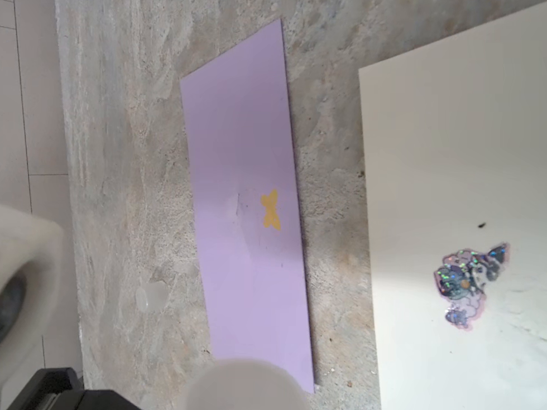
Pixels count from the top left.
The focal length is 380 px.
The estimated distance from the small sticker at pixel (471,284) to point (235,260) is 15.9cm.
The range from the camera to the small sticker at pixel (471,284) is 17.4cm.
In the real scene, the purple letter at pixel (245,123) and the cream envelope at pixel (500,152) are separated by 15.3cm, point to point.
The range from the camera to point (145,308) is 40.4cm.
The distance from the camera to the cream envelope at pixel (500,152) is 16.6cm.
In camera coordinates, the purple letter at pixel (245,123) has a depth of 26.4cm.
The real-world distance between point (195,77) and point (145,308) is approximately 24.3cm.
